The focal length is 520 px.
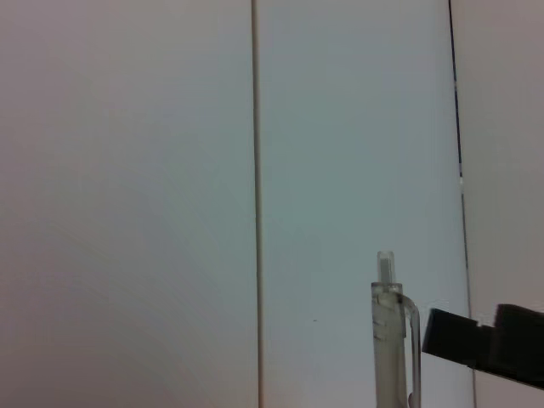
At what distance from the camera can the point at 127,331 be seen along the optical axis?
0.403 metres

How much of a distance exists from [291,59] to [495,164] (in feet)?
1.159

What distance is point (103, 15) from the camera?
1.344ft

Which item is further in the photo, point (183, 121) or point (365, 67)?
point (365, 67)

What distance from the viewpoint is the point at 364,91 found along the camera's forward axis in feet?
2.026

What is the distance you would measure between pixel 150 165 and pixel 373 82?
1.076 ft

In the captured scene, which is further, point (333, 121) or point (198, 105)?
point (333, 121)

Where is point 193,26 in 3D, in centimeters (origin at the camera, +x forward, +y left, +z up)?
(46.3, 6.5, 16.0)

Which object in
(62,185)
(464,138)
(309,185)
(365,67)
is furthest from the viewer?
(464,138)

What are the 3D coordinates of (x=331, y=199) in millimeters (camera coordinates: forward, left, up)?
(563, -71, 8)

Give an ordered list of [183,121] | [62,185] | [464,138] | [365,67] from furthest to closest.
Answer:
[464,138]
[365,67]
[183,121]
[62,185]

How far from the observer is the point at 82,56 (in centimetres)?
39.7

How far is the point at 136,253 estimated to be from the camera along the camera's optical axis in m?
0.412

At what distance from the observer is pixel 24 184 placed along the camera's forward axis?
1.202 ft

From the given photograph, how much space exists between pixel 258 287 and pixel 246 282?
0.015 m

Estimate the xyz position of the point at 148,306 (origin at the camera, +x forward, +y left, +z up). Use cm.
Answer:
(41.5, 9.4, -8.0)

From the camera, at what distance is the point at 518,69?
0.701m

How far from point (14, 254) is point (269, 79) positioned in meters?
0.285

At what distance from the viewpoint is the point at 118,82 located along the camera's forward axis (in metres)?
0.414

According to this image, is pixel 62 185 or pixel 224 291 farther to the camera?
pixel 224 291

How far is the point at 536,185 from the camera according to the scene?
684 mm

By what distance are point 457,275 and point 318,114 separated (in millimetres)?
336

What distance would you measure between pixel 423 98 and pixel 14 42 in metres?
0.515
